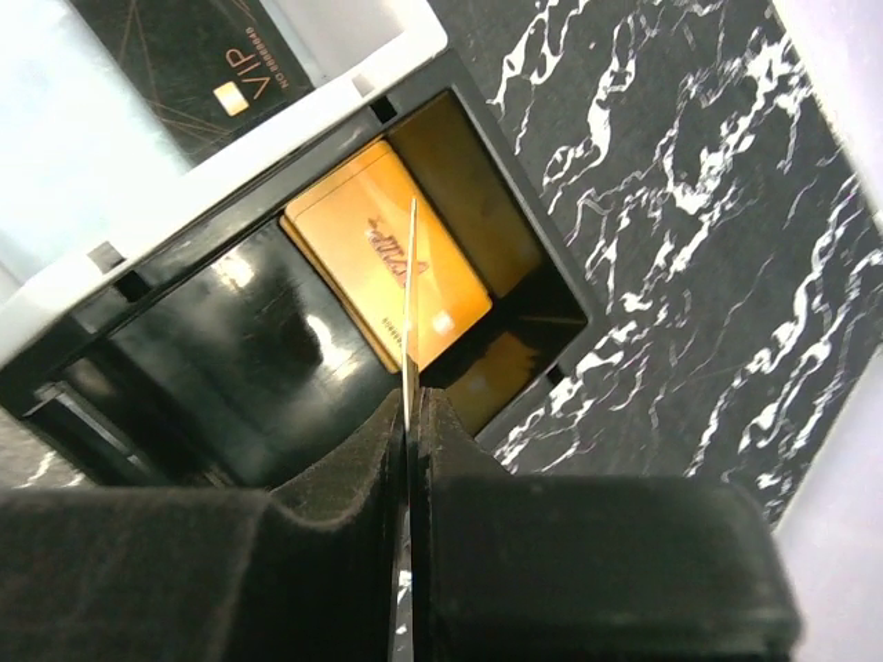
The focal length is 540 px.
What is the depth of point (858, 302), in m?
0.431
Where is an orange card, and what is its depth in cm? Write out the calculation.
Pixel: (345, 235)
Opposite edges: (345, 294), (442, 224)
Apparent size = sqrt((442 - 345)**2 + (294 - 224)**2) = 120 px
Physical size ~ 5.5 cm
Distance = focal length * physical size / apparent size = 540 * 5.5 / 120 = 24.8 cm
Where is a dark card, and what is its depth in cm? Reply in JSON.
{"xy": [207, 69], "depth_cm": 20.7}
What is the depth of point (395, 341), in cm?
24.0
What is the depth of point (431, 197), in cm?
24.1
